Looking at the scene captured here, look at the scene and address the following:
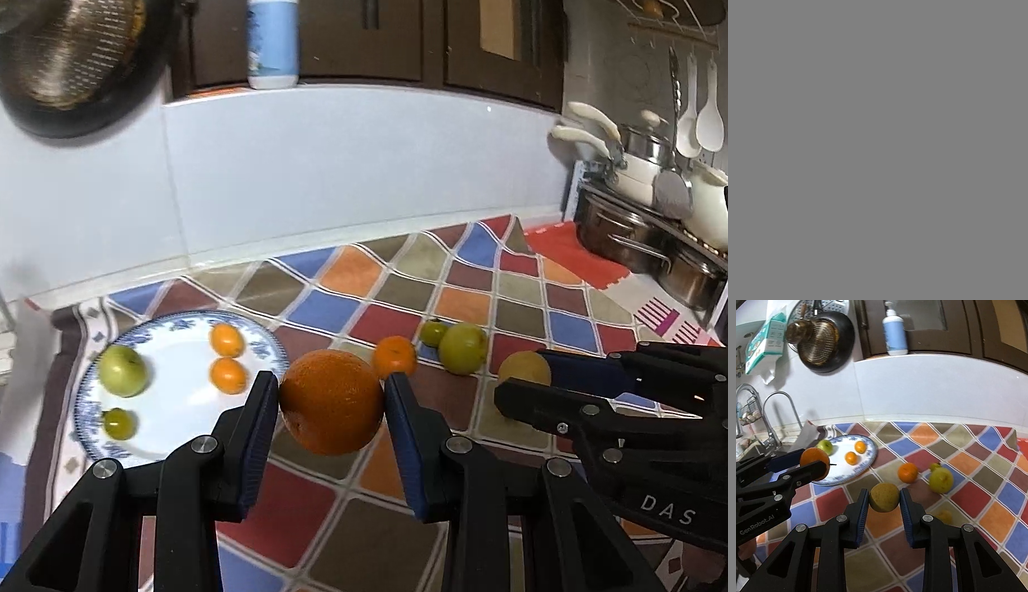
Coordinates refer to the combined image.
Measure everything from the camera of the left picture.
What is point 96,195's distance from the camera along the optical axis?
0.287m

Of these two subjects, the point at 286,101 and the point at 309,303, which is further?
the point at 309,303

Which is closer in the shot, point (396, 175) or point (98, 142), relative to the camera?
point (98, 142)

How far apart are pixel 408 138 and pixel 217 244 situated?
11.16 inches

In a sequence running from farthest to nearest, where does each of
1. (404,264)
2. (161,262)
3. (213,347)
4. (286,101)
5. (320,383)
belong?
(404,264) → (161,262) → (286,101) → (213,347) → (320,383)

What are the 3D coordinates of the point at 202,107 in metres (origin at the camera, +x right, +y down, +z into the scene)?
(-0.168, -0.204, 0.298)

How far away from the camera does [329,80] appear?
39.9 cm

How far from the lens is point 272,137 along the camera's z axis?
0.352m

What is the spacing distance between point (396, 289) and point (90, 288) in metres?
0.396

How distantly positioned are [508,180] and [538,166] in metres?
0.088

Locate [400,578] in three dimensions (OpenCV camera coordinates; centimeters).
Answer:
(2.7, 17.5, 16.0)

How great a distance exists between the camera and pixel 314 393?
0.112m

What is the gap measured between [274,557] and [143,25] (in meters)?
0.444

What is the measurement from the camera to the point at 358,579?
0.523 feet

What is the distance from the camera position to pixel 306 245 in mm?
436

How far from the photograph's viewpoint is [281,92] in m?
0.328

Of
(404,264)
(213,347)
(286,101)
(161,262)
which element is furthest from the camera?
(404,264)

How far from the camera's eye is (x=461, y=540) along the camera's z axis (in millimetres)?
52

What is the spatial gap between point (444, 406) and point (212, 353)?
22.8 centimetres

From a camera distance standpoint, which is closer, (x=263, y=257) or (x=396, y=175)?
(x=263, y=257)

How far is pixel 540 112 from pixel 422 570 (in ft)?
2.205

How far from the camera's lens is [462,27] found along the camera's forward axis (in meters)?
0.422

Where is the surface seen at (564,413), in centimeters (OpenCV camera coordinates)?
(8.1, 4.6, 11.5)
